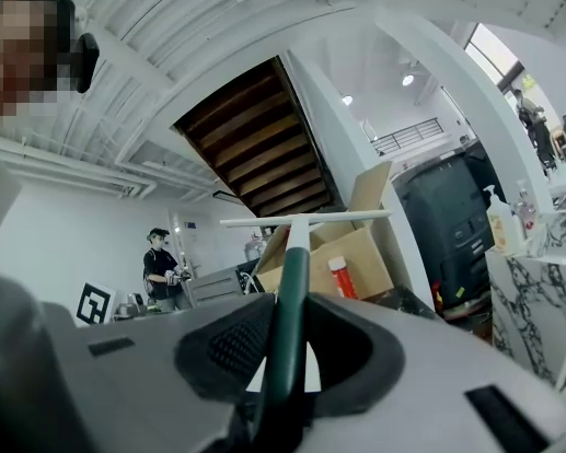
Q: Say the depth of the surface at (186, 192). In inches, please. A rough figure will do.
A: About 116 inches.
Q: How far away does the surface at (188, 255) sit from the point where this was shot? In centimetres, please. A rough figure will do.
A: About 270 centimetres.
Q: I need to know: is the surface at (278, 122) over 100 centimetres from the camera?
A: Yep.
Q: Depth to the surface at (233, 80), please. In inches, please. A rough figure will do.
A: About 52 inches.
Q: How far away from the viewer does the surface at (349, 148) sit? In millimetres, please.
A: About 911 millimetres.
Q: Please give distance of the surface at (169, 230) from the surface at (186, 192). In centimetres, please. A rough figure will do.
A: About 86 centimetres.
